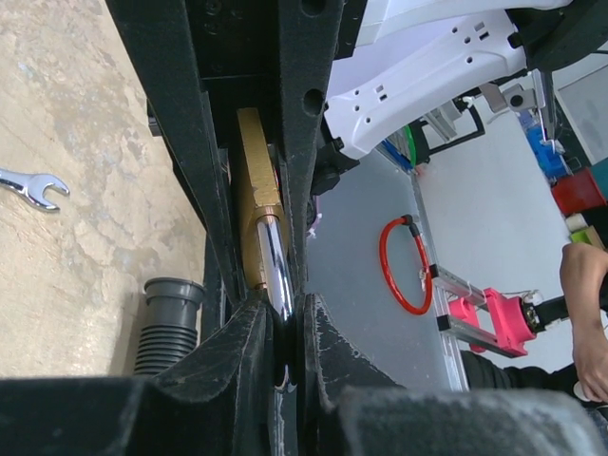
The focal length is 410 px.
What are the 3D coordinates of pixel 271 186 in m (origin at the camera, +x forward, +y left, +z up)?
(0.150, 0.012, 0.015)

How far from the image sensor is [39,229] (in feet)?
1.085

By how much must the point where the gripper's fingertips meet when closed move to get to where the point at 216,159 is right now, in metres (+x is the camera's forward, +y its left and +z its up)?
(0.003, 0.027, 0.050)

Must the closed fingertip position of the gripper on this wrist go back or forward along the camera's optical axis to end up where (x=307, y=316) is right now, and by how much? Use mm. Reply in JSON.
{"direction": "back", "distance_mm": 40}

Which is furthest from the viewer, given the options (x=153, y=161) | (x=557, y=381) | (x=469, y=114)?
(x=469, y=114)

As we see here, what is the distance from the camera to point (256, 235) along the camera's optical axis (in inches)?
5.79

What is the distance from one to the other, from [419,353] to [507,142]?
2518 mm

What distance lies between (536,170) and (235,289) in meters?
2.903

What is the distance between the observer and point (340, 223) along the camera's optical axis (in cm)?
69.0

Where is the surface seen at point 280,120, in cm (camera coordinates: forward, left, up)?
(15.1, 0.9, 4.0)

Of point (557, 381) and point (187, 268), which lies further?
point (557, 381)

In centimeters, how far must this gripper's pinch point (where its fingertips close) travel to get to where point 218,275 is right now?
32.1

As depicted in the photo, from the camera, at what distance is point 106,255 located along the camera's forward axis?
1.198ft

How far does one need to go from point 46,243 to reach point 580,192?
2889mm

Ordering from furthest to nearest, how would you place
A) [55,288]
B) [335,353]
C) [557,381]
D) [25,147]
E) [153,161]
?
[557,381] → [153,161] → [25,147] → [55,288] → [335,353]

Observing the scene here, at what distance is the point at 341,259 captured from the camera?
0.644 meters

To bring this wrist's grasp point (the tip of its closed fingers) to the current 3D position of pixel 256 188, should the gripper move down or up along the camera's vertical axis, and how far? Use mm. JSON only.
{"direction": "up", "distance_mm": 39}

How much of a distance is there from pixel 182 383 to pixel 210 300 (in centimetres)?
38.1

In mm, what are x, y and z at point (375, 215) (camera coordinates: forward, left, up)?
(799, -140, 25)

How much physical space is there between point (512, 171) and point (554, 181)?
275 millimetres

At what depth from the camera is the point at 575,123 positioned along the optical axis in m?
2.771

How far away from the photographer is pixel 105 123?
421 millimetres

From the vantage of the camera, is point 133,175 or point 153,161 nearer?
point 133,175

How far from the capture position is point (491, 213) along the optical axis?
8.807ft

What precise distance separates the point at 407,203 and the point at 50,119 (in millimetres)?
748

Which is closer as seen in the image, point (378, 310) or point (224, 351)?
point (224, 351)

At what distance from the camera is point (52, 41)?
16.21 inches
